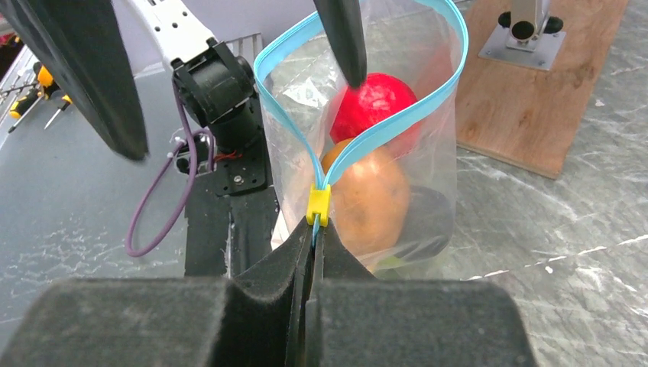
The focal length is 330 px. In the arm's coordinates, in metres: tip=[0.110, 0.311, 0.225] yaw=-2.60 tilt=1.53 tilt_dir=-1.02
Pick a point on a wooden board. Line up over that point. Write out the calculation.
Wooden board: at (520, 103)
Spot straight below the gripper: (317, 223)
Error right in the picture ≈ 0.227 m
Error up in the picture ≈ 0.275 m
Picture right, in the arm's axes = (cos(yaw), sin(yaw)) = (cos(-2.60), sin(-2.60)) = (-0.857, -0.516)
Picture up, in the arm's axes = (-sin(yaw), cos(yaw)) = (0.516, -0.857)
Move = error right × picture right + error up × picture up = 0.227 × (-0.857, -0.516) + 0.275 × (0.516, -0.857) = (-0.053, -0.353) m
Goal = tip + move = (0.110, 0.311) + (-0.053, -0.353) = (0.057, -0.042) m
Length of the move = √((-0.053)² + (-0.353)²) = 0.357 m
Lined up before moving (within 0.02 m)? 0.357 ≥ 0.02, so no
